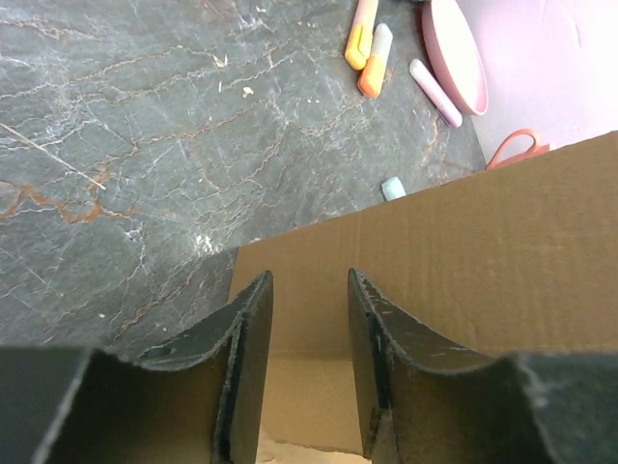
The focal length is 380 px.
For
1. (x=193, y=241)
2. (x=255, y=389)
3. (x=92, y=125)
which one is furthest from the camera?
(x=193, y=241)

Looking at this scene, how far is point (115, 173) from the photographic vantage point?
0.18m

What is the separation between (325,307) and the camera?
159 millimetres

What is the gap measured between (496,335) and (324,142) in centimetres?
22.8

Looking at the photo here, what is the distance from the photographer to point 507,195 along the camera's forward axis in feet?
0.41

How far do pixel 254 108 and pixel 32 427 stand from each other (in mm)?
245

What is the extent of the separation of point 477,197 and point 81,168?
6.48 inches

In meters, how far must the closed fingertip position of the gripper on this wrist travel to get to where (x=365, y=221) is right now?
0.04

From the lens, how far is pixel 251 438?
10.2 cm

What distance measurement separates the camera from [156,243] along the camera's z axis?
0.606 feet

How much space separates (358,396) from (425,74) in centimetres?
45.4

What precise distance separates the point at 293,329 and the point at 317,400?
0.104 ft

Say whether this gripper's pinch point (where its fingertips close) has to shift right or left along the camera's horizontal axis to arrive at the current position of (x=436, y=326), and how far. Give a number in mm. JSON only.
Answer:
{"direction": "right", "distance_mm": 41}

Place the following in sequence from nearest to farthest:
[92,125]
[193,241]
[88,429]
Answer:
[88,429]
[92,125]
[193,241]

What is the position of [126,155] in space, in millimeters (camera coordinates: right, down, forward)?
(-91, -38, 182)

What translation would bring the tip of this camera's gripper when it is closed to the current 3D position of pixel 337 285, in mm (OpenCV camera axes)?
(11, 3, 11)

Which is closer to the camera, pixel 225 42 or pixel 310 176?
pixel 225 42

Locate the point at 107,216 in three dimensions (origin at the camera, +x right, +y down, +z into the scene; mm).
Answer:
(-94, -8, 170)

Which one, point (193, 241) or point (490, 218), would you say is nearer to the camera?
point (490, 218)

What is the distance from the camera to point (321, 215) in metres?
0.28

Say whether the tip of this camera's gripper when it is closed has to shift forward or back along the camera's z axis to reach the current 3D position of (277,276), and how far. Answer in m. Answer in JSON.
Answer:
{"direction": "forward", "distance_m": 0.040}

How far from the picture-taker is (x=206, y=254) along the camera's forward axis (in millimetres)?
204

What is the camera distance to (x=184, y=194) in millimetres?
202

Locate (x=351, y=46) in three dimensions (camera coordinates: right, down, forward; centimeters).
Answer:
(3.4, -17.4, 35.1)

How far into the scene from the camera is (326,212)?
289mm

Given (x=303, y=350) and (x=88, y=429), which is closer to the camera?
(x=88, y=429)
